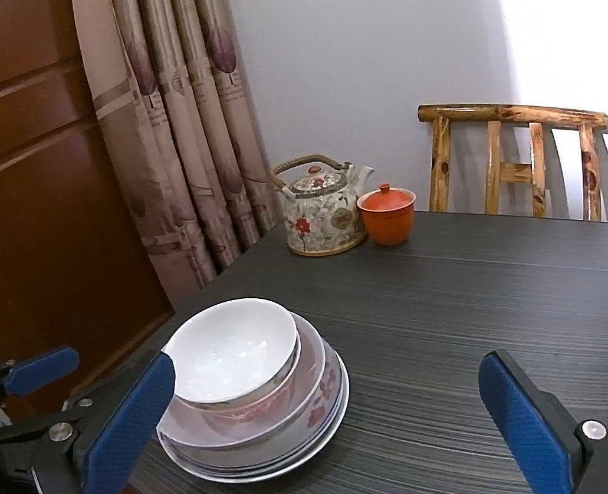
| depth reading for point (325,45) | 77.5 centimeters |
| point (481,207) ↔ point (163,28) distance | 87.3 centimeters |
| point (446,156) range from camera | 67.8 centimeters |
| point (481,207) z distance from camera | 74.7 centimeters |
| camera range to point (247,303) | 31.0 centimeters |
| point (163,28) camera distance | 71.6 centimeters |
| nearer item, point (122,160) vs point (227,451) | point (227,451) |
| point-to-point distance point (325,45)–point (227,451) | 84.6 centimeters |
